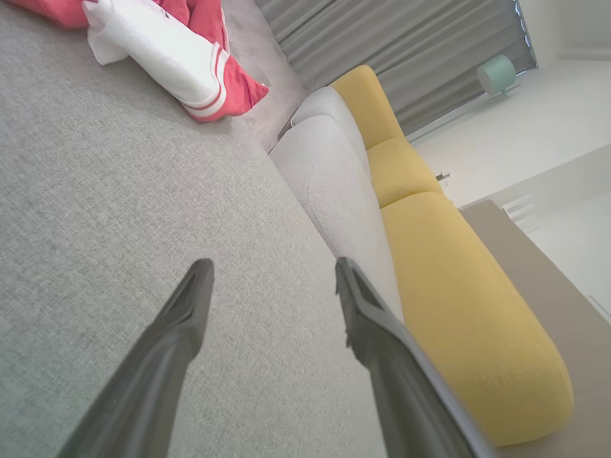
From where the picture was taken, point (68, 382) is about 0.11 m away.
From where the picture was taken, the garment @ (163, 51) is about 0.20 m away.
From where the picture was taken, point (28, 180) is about 0.12 m away.
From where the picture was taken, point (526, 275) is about 1.32 m away.
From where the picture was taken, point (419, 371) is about 0.07 m away.
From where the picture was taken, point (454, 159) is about 2.54 m away.
